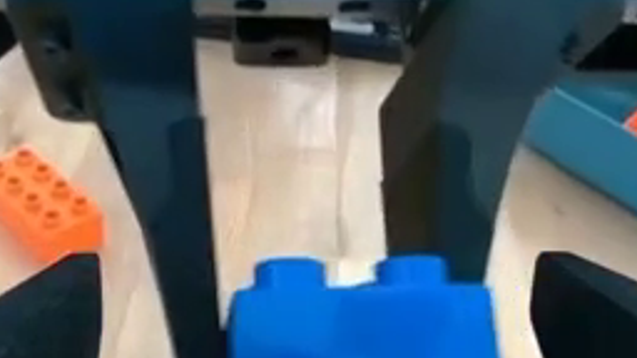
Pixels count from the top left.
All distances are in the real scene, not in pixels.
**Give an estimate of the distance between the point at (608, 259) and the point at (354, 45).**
Roughly 0.223 metres.

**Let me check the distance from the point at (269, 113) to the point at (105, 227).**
Roughly 0.144 metres.

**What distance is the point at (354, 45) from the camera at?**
Roughly 0.559 metres.

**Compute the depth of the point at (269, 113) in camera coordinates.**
Roughly 0.491 metres.

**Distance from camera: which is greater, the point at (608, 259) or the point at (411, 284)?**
The point at (608, 259).

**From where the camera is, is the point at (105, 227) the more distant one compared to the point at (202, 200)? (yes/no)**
Yes.

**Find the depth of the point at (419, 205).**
Roughly 0.144 metres.

